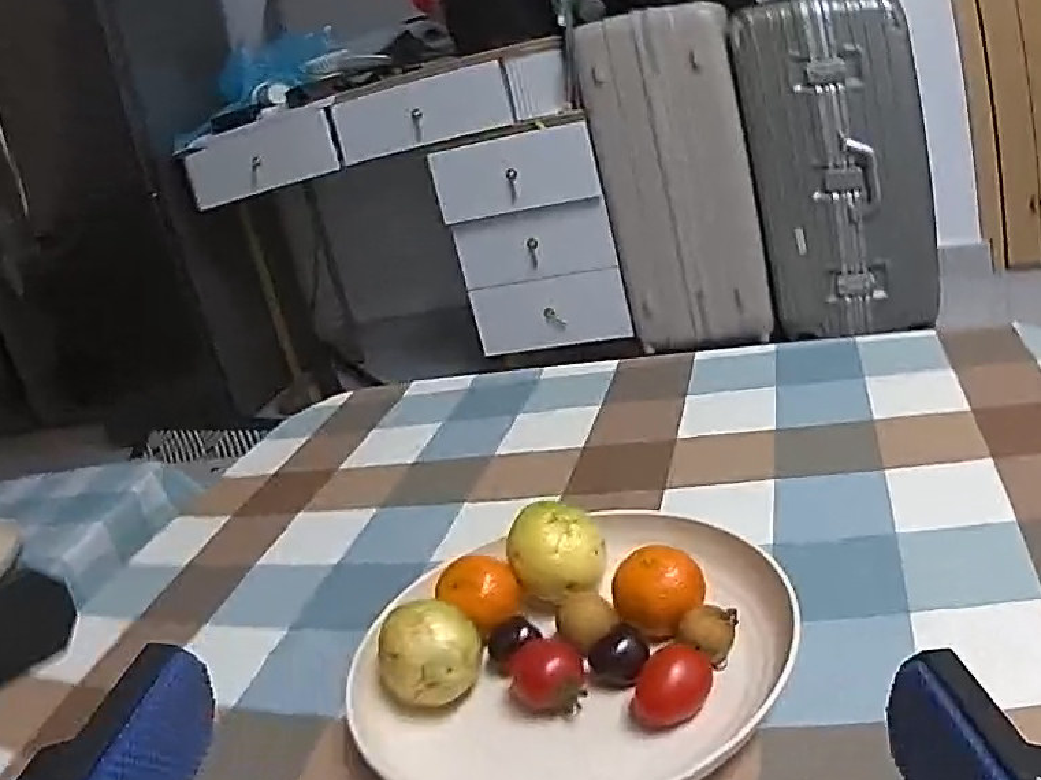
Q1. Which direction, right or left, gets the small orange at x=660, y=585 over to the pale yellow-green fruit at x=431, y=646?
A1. left

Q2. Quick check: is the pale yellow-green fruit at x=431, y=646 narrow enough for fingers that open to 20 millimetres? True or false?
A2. false

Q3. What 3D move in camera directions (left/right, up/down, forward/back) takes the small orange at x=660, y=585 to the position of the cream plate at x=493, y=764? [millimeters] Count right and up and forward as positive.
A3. [-76, -73, -40]

